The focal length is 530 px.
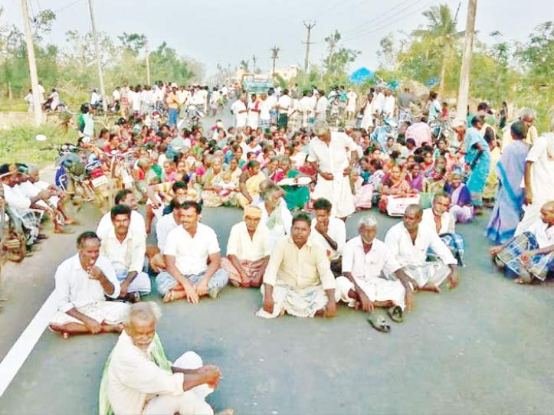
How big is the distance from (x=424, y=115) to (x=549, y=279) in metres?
10.1

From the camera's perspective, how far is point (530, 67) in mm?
23230

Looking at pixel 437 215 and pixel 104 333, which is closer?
pixel 104 333

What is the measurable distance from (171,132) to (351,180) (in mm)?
7433

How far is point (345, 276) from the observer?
17.4 feet

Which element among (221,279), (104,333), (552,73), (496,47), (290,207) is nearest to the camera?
(104,333)

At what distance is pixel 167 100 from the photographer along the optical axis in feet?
67.4

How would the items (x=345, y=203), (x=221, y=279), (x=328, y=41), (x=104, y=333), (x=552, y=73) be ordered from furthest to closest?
1. (x=328, y=41)
2. (x=552, y=73)
3. (x=345, y=203)
4. (x=221, y=279)
5. (x=104, y=333)

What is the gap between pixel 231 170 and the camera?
977 centimetres

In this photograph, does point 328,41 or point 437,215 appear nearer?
point 437,215

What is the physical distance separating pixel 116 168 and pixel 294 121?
12.6 meters

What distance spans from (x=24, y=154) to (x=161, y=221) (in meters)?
9.39

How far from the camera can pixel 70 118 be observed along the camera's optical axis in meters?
13.8

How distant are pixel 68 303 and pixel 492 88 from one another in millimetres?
26007

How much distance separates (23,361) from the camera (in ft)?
13.7

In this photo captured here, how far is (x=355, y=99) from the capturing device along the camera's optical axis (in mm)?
21881

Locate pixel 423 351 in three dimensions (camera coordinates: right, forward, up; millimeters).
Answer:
(1246, 4504, -1223)

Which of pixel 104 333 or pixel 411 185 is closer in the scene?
pixel 104 333

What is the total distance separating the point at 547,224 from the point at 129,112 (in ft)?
64.1

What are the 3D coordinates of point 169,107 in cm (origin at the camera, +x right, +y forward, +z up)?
(-406, 1994, 378)

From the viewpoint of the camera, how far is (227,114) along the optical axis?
27.4 meters

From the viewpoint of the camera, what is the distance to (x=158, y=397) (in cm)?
316

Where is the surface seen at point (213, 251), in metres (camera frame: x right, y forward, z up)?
(-0.67, 5.57, -0.46)
